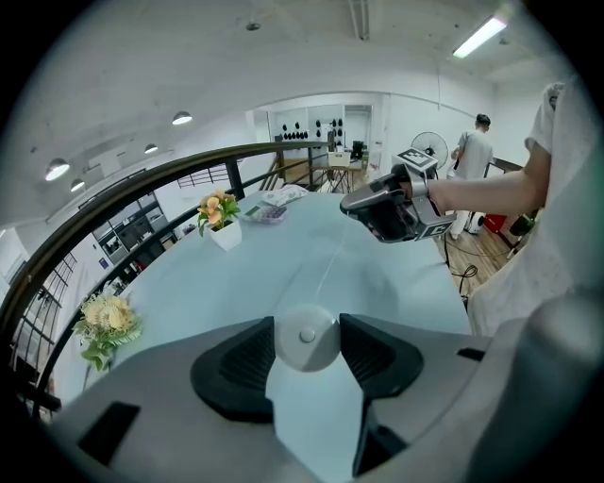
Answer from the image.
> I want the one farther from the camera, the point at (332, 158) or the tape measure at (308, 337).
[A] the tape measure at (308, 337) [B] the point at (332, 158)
[B]
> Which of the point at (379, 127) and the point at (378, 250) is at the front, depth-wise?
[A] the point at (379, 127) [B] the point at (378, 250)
[B]
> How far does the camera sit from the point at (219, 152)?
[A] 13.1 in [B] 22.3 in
[B]
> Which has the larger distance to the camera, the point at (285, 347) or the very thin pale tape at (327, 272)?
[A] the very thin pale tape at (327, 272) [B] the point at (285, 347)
[A]
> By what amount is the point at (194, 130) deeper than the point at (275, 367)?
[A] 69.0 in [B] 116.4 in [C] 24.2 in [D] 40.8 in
[B]
